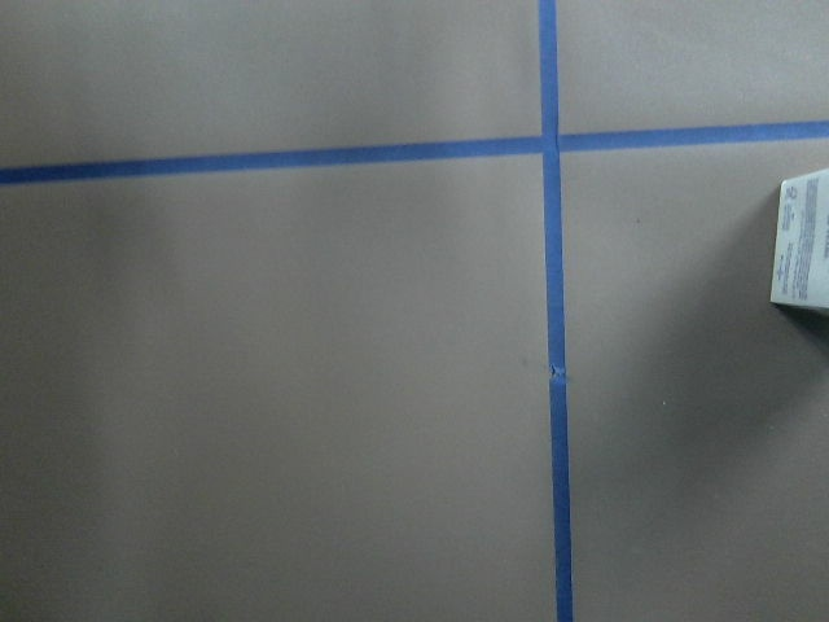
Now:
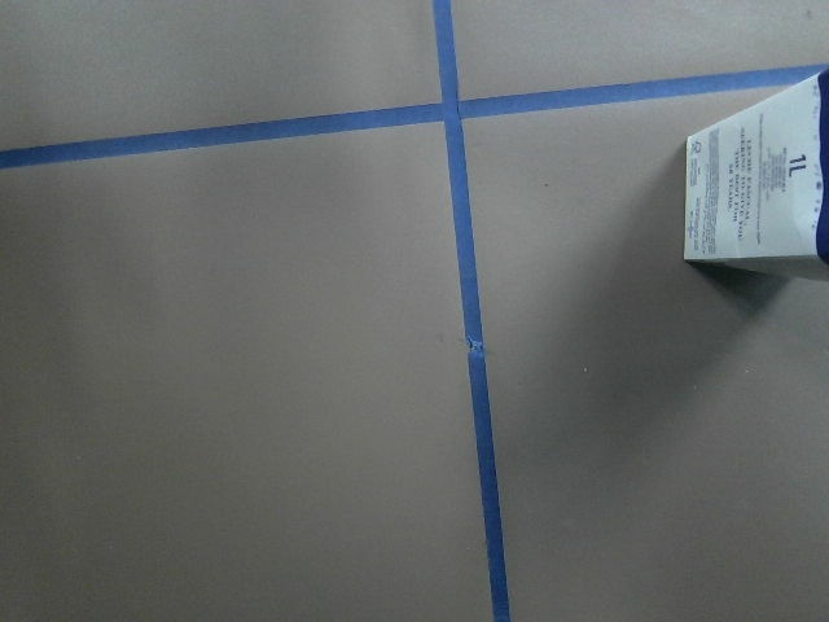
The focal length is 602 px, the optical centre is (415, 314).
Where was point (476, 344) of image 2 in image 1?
[558, 370]
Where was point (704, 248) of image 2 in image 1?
[793, 293]
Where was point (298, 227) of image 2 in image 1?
[395, 248]
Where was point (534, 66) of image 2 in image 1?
[634, 105]
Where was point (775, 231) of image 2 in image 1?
out of view
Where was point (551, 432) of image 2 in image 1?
[625, 461]
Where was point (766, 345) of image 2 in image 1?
out of view
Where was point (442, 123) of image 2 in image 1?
[540, 156]
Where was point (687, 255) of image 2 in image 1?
[774, 298]
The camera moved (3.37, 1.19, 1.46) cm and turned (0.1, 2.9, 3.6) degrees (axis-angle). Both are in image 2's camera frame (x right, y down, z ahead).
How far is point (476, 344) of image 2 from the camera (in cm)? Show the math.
Same point in image 1: (558, 370)
Lens distortion: small
Without the rotation = (558, 370) rotated by (-0.1, -2.9, -3.6) degrees = (529, 362)
Disparity in x = 529 - 476 = 53 px
Pixels from centre = 529 - 415 = 114 px
Depth = (focal length · move right - pixels from centre · move ahead) / disparity = (602 · 3.37 - 114 · 1.46) / 53 = (2028.74 - 166.44) / 53 = 1862.3 / 53 = 35.1 cm
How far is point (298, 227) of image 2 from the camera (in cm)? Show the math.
Same point in image 1: (395, 248)
Lens distortion: small
Without the rotation = (395, 248) rotated by (-0.1, -2.9, -3.6) degrees = (360, 251)
Disparity in x = 360 - 298 = 62 px
Pixels from centre = 360 - 415 = -55 px
Depth = (focal length · move right - pixels from centre · move ahead) / disparity = (602 · 3.37 - (-55) · 1.46) / 62 = (2028.74 - (-80.3)) / 62 = 2109.04 / 62 = 34.0 cm
